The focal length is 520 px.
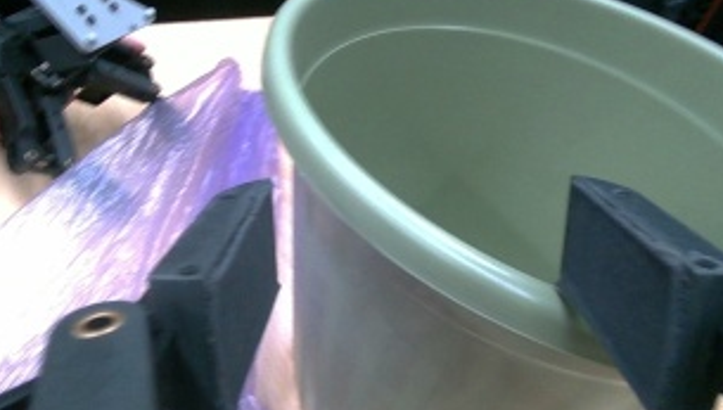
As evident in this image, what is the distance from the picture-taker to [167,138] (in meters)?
0.380

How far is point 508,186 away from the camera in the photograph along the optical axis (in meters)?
0.285

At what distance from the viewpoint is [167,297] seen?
0.070 m

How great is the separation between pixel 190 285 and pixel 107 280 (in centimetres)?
27.8

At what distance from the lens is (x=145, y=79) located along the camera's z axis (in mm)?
390

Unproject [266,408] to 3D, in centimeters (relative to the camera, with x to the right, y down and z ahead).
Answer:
(-4.9, 10.7, 27.8)

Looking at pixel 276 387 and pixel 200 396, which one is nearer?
pixel 200 396

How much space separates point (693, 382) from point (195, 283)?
2.71 inches

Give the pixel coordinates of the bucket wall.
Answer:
(408,361)

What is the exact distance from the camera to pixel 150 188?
0.355m

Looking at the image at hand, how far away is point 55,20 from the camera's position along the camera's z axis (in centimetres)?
29.3

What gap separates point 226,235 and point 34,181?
34.9 cm

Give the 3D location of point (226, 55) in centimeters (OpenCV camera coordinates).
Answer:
(-13.8, -15.3, 52.1)

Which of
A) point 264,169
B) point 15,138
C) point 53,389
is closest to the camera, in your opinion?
point 53,389

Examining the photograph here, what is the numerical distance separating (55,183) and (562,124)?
0.311 m

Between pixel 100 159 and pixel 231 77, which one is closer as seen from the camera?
pixel 100 159

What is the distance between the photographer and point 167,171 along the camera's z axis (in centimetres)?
36.7

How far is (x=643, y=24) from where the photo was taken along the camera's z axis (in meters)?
0.240
